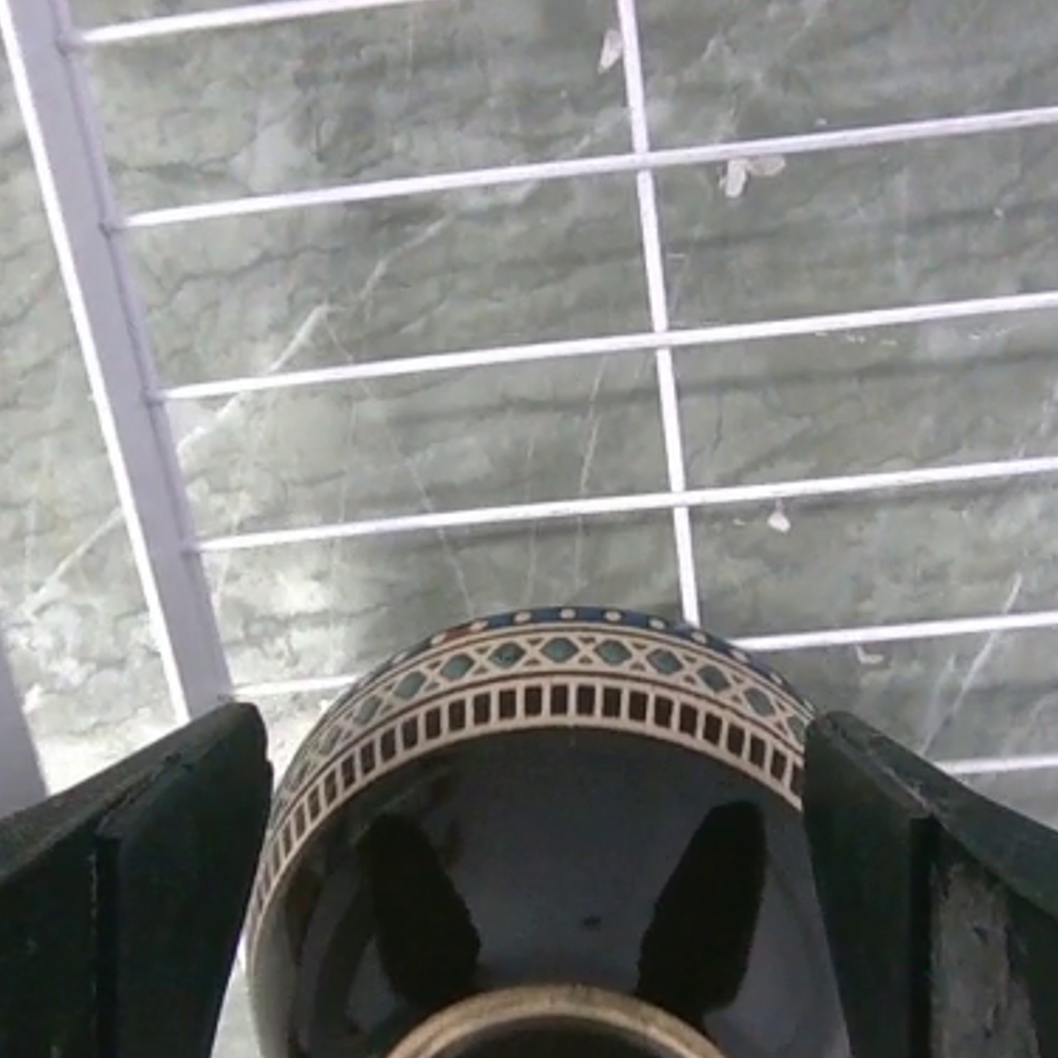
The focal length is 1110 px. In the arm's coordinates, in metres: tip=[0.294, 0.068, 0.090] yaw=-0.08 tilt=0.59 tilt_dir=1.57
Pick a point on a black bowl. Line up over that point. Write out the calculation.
Black bowl: pixel (540, 969)
Going straight down, the gripper lands at: (559, 692)
Offset right in the image ≈ -0.001 m
Offset up in the image ≈ -0.027 m
Image right, in the arm's axes = (cos(yaw), sin(yaw)) = (cos(-0.08), sin(-0.08)) = (0.997, -0.080)
Image up, in the arm's axes = (-sin(yaw), cos(yaw)) = (0.080, 0.997)
Move = offset right × image right + offset up × image up = -0.001 × (0.997, -0.080) + (-0.027) × (0.080, 0.997) = (-0.003, -0.027) m
Target = tip + move = (0.294, 0.068) + (-0.003, -0.027) = (0.291, 0.041) m
Length of the move = √((-0.003)² + (-0.027)²) = 0.027 m
Lined up before moving (within 0.02 m)? 0.027 ≥ 0.02, so no
